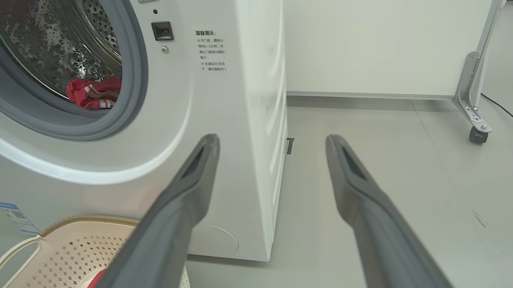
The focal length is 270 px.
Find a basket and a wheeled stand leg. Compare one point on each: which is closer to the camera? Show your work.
Basket: at (80, 243), depth ~ 48.5 cm
Wheeled stand leg: at (480, 132), depth ~ 75.7 cm
Depths: 48.5 < 75.7
Closer: basket
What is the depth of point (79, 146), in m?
0.415
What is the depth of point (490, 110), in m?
0.925
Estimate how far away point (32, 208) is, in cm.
50.9
